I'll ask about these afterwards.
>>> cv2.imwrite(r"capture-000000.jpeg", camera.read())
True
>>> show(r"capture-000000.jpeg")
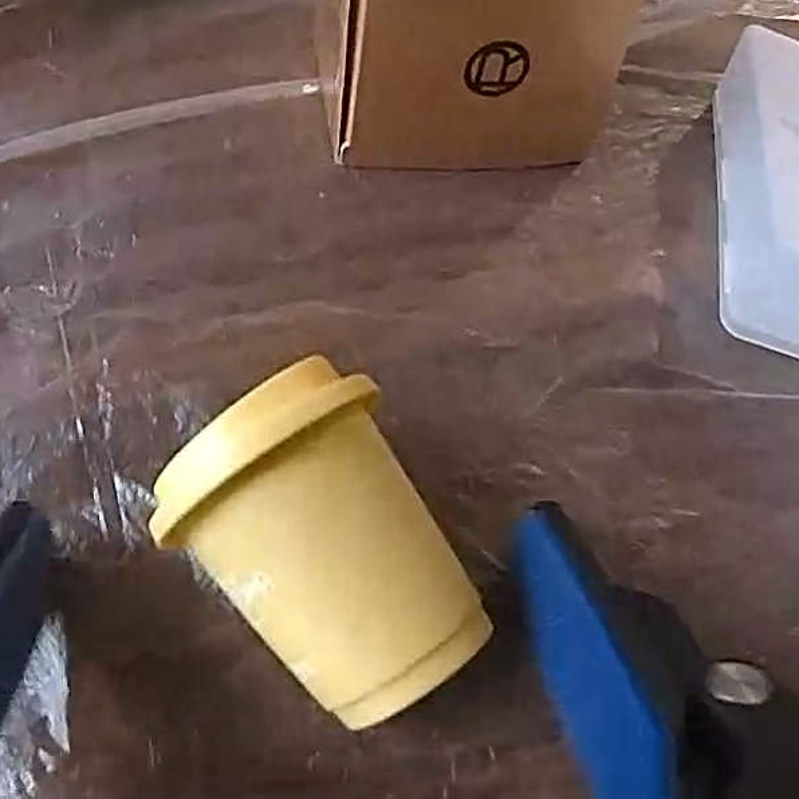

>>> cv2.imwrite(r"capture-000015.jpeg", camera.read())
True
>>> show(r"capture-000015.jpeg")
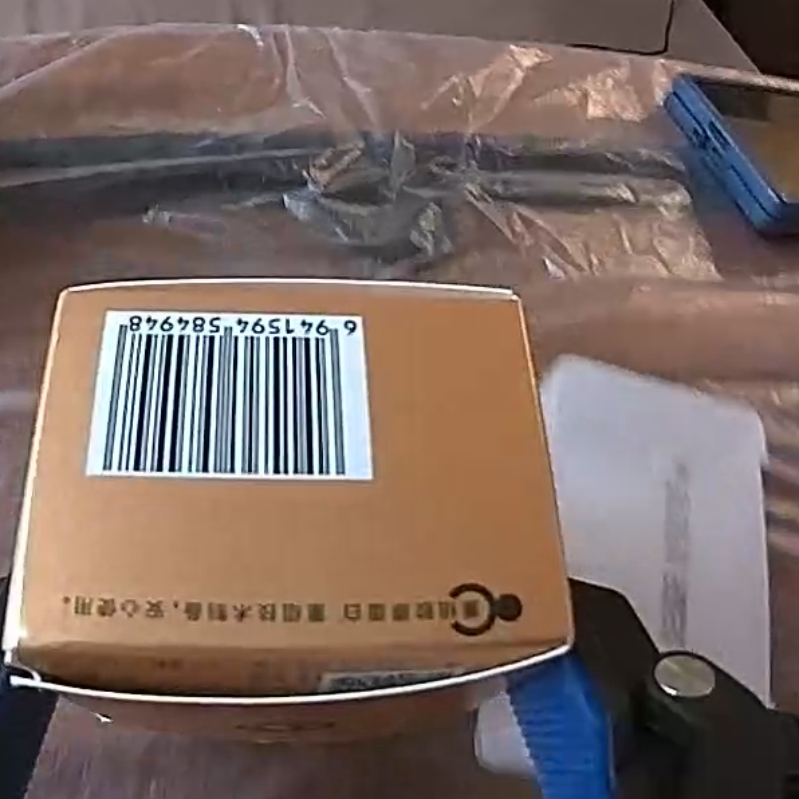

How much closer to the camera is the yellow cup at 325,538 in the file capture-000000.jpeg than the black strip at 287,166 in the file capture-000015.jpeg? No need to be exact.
12 cm
